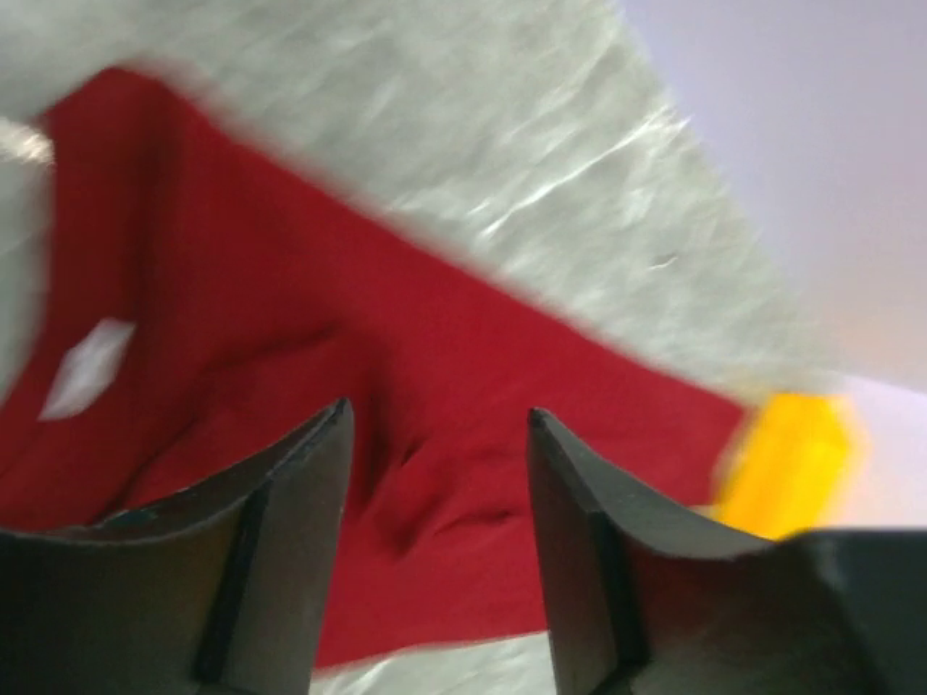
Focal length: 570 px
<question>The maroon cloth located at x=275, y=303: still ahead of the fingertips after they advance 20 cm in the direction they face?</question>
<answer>No.</answer>
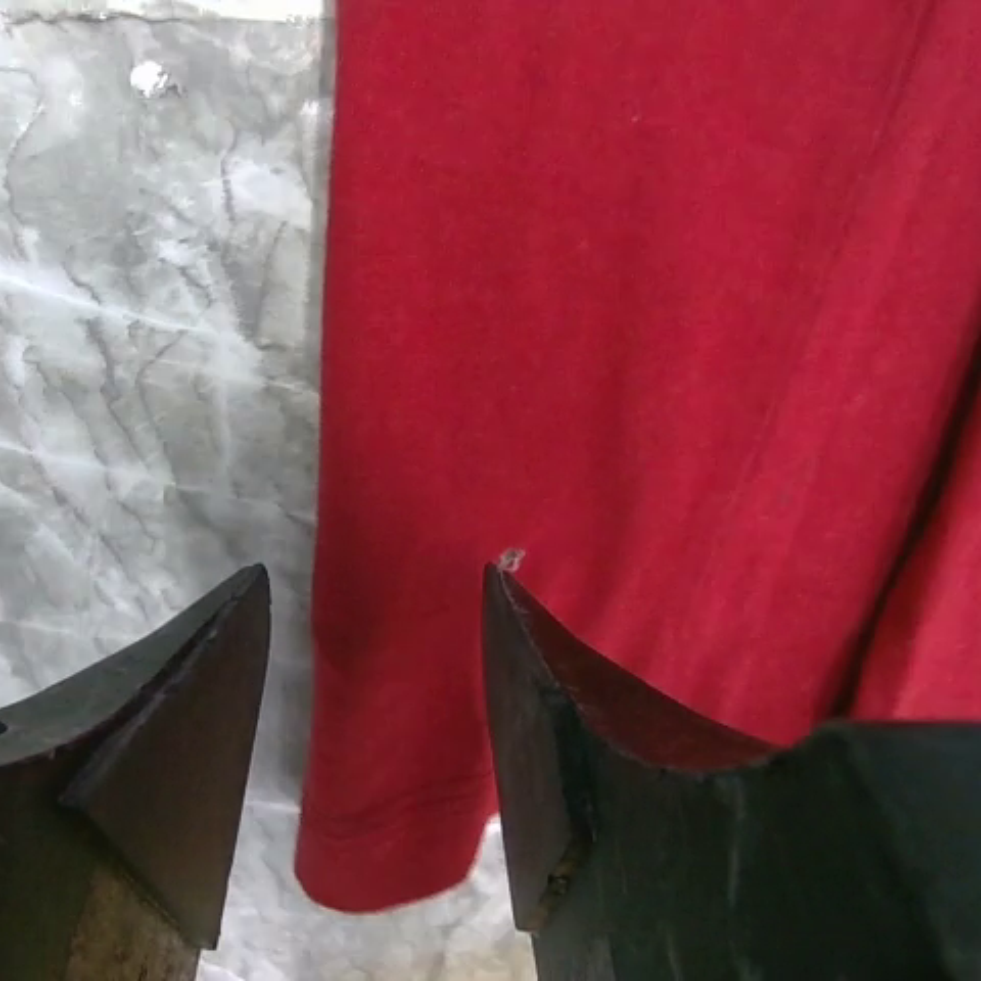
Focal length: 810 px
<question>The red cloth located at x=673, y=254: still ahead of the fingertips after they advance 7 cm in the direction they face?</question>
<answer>No.</answer>
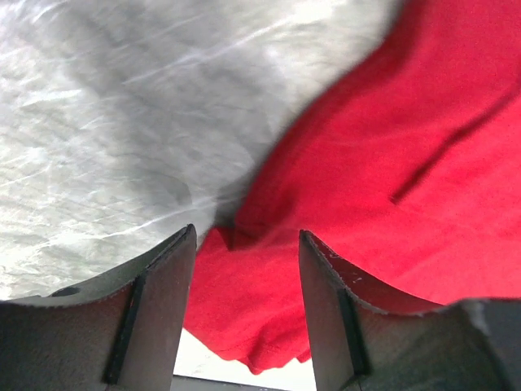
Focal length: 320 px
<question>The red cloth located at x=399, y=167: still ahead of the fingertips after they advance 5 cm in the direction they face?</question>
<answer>No.</answer>
